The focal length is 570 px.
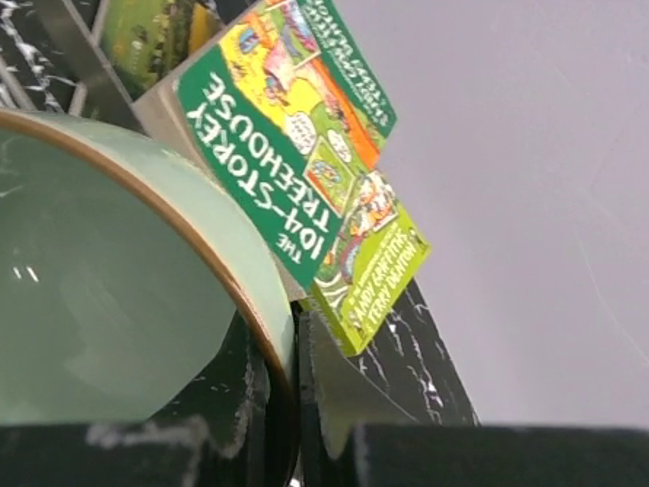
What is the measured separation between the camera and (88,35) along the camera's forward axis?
30.1 centimetres

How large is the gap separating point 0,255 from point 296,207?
188mm

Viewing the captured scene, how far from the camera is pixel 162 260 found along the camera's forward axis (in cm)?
14.9

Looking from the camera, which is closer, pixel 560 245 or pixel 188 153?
pixel 188 153

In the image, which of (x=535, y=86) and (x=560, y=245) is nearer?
(x=535, y=86)

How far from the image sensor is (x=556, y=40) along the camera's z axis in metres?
0.445

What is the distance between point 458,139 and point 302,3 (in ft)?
0.652

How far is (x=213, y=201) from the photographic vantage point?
114mm

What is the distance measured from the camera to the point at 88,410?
0.161 metres

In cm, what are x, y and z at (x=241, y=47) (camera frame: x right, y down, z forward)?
(-4.5, -10.6, 30.7)

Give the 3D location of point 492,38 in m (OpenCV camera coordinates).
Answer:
(0.134, -0.164, 0.465)

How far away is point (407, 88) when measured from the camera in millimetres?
508

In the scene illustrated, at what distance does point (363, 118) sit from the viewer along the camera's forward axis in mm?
401

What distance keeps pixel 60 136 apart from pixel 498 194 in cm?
45.5

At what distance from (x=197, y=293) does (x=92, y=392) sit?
4.7 cm

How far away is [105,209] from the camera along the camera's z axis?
14.4 centimetres

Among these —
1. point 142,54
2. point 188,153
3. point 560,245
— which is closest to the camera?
point 188,153

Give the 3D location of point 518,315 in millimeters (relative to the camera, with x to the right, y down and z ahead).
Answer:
(181, 68, 544)

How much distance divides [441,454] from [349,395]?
0.056 metres

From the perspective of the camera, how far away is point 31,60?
27.4 cm

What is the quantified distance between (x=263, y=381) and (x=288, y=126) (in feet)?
0.796

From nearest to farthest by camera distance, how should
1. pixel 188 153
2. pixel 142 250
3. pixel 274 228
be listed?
pixel 142 250, pixel 188 153, pixel 274 228

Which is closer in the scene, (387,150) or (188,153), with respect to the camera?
(188,153)
